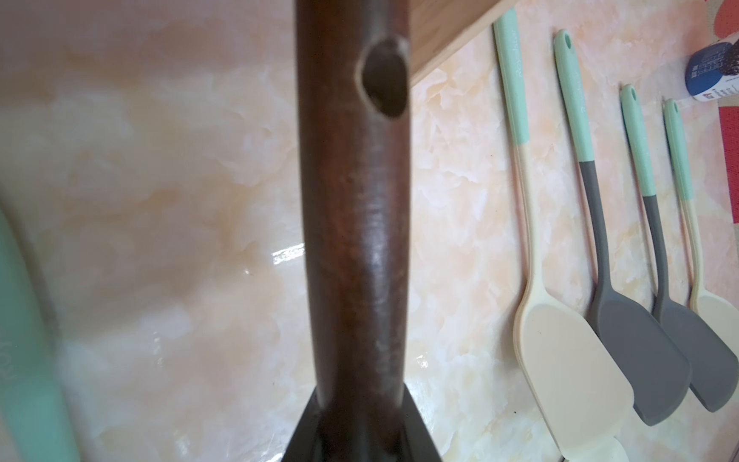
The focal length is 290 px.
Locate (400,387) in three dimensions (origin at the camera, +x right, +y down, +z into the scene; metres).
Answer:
(0.006, 0.031, 0.061)

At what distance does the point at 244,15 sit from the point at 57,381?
17.0cm

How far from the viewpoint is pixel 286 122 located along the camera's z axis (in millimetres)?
151

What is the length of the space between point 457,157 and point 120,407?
22.3cm

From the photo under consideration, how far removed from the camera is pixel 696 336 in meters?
0.325

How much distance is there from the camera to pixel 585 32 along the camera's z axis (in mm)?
286

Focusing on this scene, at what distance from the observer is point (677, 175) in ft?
1.194

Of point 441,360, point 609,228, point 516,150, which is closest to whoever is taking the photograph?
point 441,360

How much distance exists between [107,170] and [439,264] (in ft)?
0.596

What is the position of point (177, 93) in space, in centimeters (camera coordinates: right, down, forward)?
(-8.9, -5.9, 12.9)

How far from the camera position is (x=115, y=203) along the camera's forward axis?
11.7cm

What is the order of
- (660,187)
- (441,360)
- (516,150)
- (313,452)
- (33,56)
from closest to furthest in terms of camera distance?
(313,452) → (33,56) → (441,360) → (516,150) → (660,187)

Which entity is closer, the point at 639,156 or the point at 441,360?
the point at 441,360

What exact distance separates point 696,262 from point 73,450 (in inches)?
23.03

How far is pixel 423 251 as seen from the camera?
0.623 ft

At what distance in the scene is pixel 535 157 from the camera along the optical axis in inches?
9.68

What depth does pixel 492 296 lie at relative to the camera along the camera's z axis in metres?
0.218

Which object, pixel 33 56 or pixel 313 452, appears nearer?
pixel 313 452

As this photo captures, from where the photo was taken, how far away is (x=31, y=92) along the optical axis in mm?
106

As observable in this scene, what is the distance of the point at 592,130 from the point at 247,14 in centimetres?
31.4

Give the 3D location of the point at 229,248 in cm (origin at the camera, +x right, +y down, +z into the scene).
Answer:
(-6.9, 0.8, 13.7)

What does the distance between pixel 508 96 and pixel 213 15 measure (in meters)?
0.202
